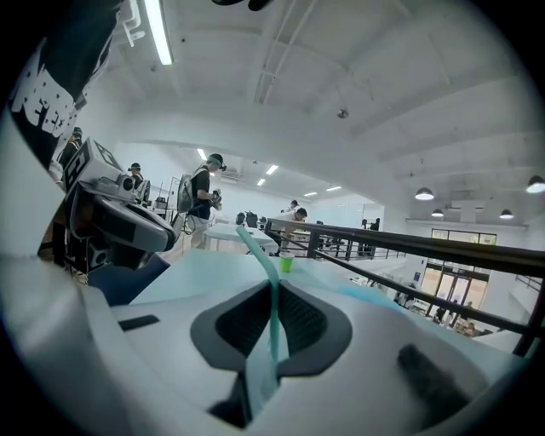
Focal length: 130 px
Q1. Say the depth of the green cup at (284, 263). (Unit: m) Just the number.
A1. 0.599

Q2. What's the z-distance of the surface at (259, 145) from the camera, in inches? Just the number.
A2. 94.5

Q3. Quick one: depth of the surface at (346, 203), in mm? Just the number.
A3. 5275

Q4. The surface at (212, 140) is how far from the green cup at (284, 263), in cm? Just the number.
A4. 260.7

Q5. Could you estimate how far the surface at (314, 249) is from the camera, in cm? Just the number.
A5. 111.4

